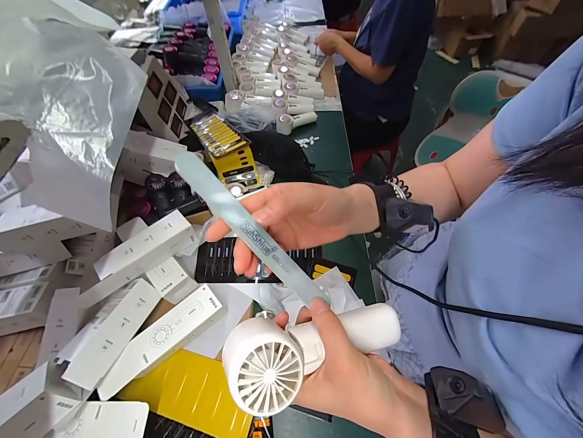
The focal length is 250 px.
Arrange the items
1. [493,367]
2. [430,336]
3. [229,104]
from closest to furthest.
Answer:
[493,367] → [430,336] → [229,104]

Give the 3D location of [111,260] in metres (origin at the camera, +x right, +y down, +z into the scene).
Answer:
(-0.352, 0.082, 0.496)

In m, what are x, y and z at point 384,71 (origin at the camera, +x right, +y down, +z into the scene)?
(0.361, -0.570, 0.984)

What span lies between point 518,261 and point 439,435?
0.152 meters

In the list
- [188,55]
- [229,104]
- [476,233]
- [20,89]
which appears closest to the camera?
[20,89]

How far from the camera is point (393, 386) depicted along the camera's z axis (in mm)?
201

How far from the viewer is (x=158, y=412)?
464mm

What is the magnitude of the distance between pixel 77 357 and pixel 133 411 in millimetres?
130

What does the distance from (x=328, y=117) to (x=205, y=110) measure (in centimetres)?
44.7

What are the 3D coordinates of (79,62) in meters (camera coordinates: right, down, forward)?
(-0.177, -0.130, 0.211)

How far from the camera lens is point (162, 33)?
1.168 m

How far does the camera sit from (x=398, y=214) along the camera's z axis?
23.8 centimetres

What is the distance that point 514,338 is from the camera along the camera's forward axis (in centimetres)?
20.1

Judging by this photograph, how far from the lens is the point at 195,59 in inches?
39.43

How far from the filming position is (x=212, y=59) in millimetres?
1022

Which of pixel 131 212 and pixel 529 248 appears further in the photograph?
pixel 131 212

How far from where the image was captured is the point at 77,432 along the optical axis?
0.410 m

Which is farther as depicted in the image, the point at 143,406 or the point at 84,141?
the point at 143,406

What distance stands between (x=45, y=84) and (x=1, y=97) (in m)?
0.029

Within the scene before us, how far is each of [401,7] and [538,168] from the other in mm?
1033

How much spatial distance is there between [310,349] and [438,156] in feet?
4.129

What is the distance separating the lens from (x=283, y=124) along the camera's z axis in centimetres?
87.2

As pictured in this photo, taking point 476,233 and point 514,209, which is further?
point 476,233
